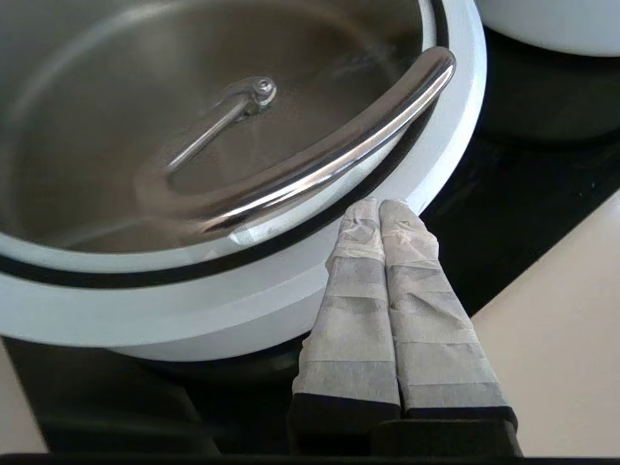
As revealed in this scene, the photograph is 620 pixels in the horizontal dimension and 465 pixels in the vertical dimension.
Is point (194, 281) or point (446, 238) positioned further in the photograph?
point (446, 238)

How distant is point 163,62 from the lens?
0.378m

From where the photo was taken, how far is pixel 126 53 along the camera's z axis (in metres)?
0.373

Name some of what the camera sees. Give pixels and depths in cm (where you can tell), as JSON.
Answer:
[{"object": "lid", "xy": [91, 97], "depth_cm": 35.8}, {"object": "handle", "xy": [317, 165]}]

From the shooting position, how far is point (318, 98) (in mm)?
334

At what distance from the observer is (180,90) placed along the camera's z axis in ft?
1.226

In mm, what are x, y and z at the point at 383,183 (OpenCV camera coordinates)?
(32, -21, 182)

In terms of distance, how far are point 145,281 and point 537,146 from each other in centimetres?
32.8

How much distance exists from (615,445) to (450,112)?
229 millimetres

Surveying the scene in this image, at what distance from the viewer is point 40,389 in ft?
0.904

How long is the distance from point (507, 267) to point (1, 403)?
34.7 centimetres

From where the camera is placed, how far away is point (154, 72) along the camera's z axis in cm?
37.5

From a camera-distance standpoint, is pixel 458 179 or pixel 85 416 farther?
pixel 458 179

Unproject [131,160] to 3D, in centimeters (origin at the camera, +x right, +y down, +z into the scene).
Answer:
(-14.0, -5.7, 34.3)

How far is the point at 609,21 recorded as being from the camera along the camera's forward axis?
0.340m

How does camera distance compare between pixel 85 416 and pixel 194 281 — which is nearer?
pixel 194 281

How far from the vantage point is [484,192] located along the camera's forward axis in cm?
32.7

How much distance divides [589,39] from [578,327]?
26.0 centimetres
